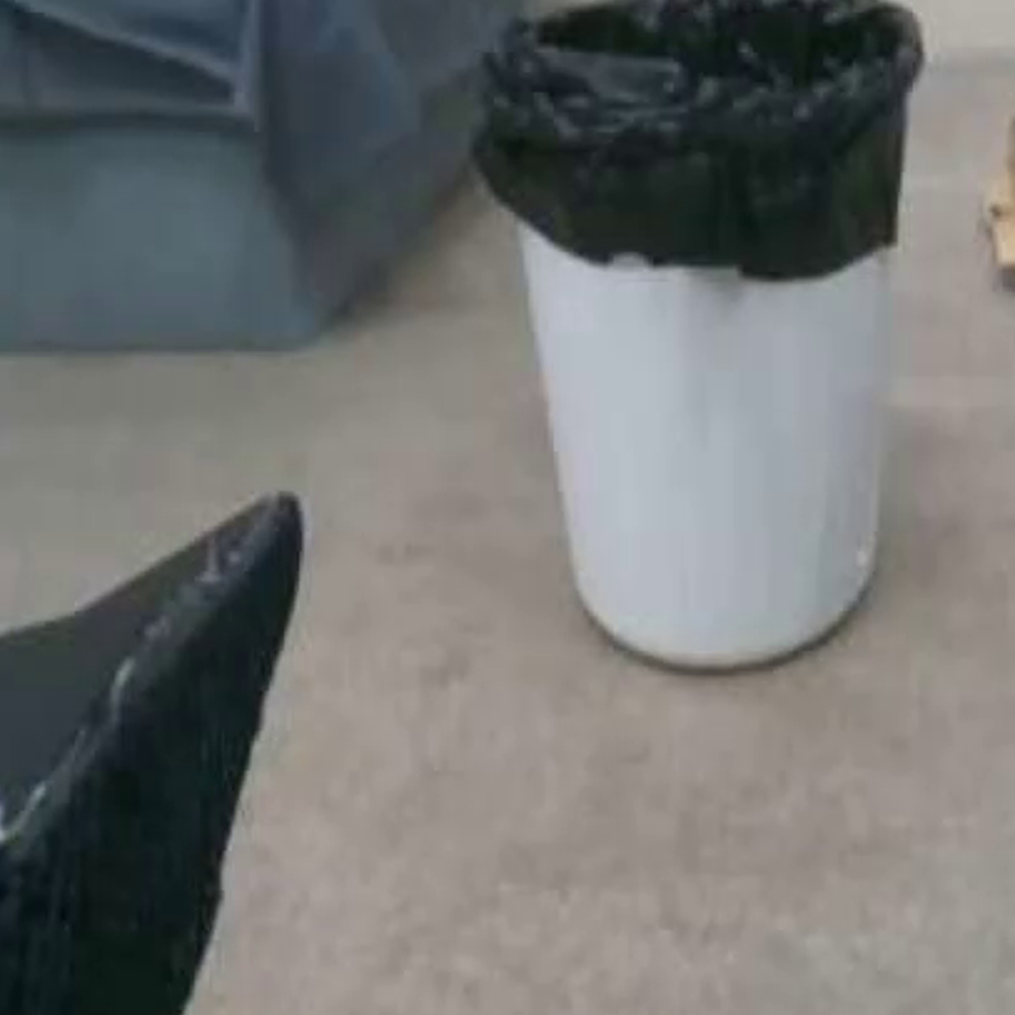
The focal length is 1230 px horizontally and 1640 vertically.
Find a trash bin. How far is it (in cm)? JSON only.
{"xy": [694, 143], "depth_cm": 57.8}
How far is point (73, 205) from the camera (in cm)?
108.7
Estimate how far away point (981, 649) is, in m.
0.713
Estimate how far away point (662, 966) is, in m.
0.564
